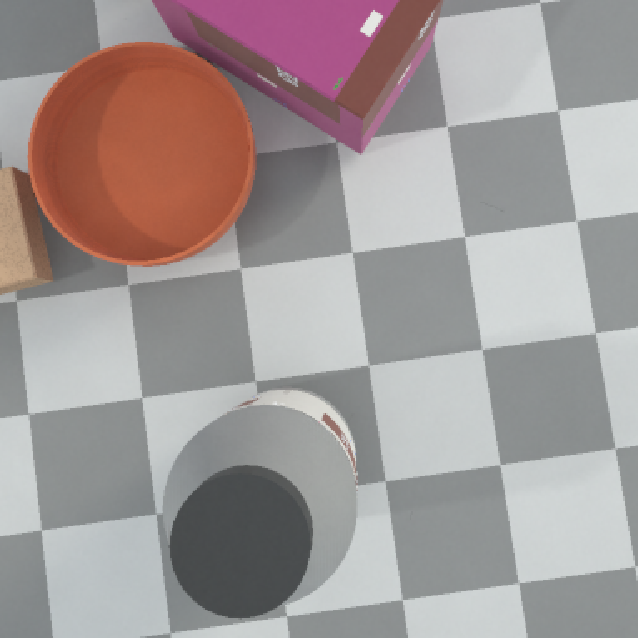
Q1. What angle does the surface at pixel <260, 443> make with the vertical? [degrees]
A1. Approximately 23°.

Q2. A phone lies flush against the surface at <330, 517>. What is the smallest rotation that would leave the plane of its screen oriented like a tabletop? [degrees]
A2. Approximately 67°.

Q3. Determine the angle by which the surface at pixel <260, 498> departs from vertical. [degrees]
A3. Approximately 90°.

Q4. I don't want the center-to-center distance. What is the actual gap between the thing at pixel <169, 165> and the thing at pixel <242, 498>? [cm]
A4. Approximately 5.3cm.

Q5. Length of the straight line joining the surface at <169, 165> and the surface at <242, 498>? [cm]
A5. Approximately 17.2cm.

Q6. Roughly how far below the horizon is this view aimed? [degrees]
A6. Approximately 88°.

